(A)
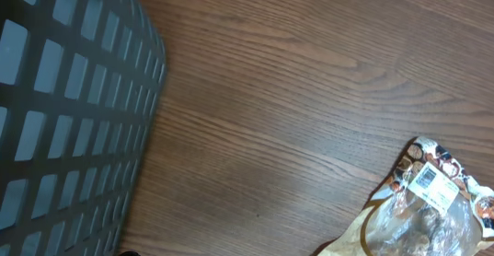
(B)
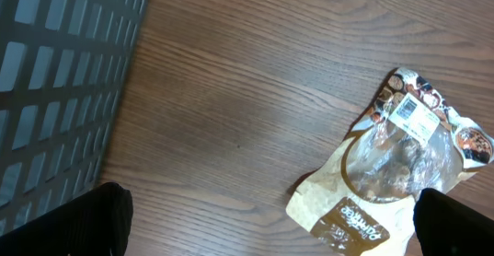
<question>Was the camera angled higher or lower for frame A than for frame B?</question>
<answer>higher</answer>
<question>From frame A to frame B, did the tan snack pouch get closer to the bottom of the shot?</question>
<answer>no</answer>
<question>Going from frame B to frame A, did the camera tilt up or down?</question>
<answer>up</answer>
